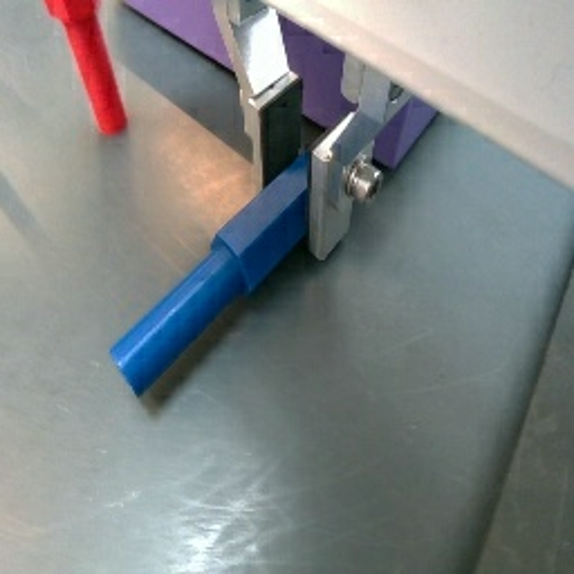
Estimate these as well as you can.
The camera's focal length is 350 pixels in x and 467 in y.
Between the spot at <28, 229> and the spot at <368, 191>, the one that lies farther from the camera is the spot at <28, 229>.
Measured from the camera, the closer of the spot at <418, 274> and the spot at <323, 164> is the spot at <323, 164>.
The range from the camera to the spot at <440, 552> is 10 cm.
